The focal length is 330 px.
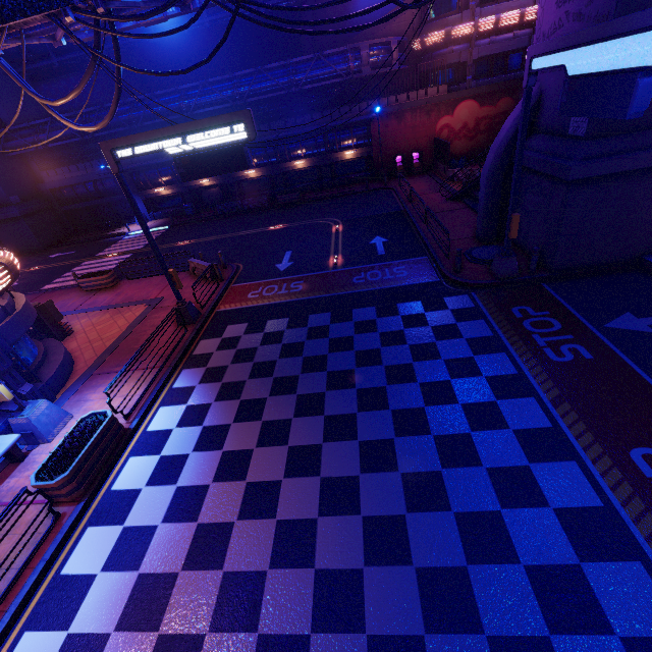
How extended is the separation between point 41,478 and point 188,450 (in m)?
3.29

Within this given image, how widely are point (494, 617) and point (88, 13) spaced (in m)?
18.1

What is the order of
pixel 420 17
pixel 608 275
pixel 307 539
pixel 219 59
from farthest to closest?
pixel 219 59
pixel 420 17
pixel 608 275
pixel 307 539

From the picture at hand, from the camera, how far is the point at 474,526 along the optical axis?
20.4ft

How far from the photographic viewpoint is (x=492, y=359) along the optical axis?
9.75 m

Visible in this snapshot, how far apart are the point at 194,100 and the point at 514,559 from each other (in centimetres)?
3643

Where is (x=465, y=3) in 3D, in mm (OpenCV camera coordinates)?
(11031, -25577, 25859)

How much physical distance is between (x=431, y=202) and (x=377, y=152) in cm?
1169

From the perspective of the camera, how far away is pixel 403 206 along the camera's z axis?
2380 centimetres

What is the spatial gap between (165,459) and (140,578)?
2783 mm

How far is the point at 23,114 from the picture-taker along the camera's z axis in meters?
32.6

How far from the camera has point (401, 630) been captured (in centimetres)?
521

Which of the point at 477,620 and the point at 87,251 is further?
the point at 87,251

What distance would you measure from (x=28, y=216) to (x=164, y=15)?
32.4 meters

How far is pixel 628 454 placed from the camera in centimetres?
680

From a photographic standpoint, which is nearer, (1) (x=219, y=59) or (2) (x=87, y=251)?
(2) (x=87, y=251)

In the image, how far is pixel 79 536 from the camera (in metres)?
7.48

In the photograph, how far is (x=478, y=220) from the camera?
16.1 meters

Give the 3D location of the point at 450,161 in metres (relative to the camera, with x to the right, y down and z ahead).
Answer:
(11.71, -15.44, 30.59)

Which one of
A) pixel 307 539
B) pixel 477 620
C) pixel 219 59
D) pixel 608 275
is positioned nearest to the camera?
pixel 477 620

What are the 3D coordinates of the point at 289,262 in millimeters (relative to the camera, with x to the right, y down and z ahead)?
(-2120, -3732, 19109)

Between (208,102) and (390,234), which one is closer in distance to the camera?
(390,234)

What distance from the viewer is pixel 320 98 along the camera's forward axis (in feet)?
96.7
